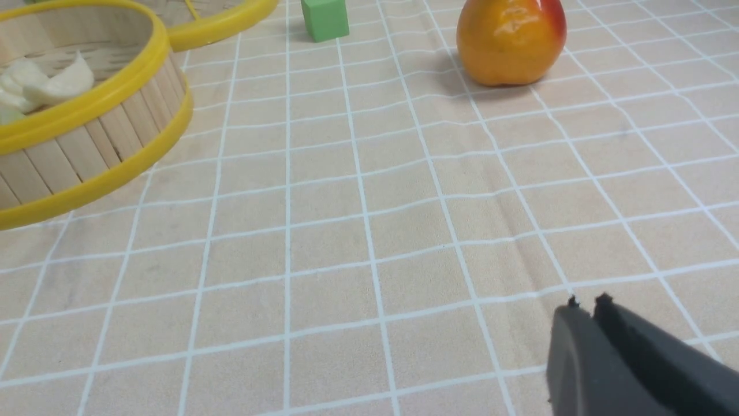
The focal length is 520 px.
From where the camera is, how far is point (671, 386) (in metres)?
0.082

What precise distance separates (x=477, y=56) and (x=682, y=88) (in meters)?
0.152

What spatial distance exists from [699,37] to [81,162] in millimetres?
481

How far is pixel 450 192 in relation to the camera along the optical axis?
1.073ft

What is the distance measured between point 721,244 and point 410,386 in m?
0.182

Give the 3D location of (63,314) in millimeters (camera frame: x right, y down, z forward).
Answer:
(-173, 53, 287)

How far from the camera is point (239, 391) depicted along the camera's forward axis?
0.800ft

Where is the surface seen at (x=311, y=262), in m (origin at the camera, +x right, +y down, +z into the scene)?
(-0.039, 0.025, 0.297)

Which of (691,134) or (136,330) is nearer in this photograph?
(136,330)

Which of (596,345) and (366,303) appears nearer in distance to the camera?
(596,345)

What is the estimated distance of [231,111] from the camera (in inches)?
16.68

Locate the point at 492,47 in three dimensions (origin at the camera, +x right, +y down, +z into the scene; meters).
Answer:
(0.079, -0.120, 0.370)

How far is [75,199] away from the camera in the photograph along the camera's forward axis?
347mm

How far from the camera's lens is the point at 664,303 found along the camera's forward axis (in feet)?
0.833

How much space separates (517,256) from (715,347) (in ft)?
0.321

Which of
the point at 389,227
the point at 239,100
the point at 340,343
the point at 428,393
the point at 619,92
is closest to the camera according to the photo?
the point at 428,393

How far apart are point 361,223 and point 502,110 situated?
0.150 metres

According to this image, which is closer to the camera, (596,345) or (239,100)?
(596,345)

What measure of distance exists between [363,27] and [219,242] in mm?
292

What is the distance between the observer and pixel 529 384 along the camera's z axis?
0.232 metres

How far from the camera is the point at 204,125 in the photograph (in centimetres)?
41.1

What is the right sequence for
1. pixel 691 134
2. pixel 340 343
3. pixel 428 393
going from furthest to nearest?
pixel 691 134 → pixel 340 343 → pixel 428 393

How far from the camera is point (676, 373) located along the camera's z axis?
84 millimetres
